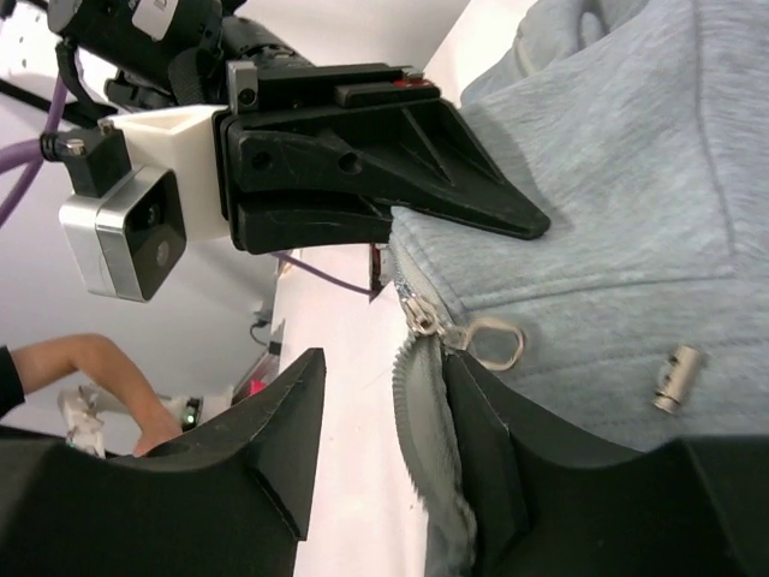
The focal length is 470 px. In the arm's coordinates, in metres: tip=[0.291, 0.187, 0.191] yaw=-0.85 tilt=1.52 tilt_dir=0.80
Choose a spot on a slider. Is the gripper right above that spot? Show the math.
Slider: pixel (423, 317)
Going straight down, the gripper lands at: (730, 455)
Gap right in the image ~ 0.011 m (measured parallel to the ground, though from here the point appears left of the landing spot)
Gap up in the image ~ 0.013 m
Image right, in the arm's axes = (cos(yaw), sin(yaw)) = (cos(-0.85), sin(-0.85)) = (0.660, -0.751)
Image up, in the arm's axes = (-sin(yaw), cos(yaw)) = (0.751, 0.660)
Move = gap right * image right + gap up * image up = 0.011 * (0.660, -0.751) + 0.013 * (0.751, 0.660) = (0.017, 0.000) m
Goal = tip + move = (0.291, 0.187) + (0.017, 0.000) = (0.308, 0.187) m
Length of the move = sqrt(0.017**2 + 0.000**2) = 0.017 m
Lined up (within 0.02 m)? 0.017 < 0.02, so yes
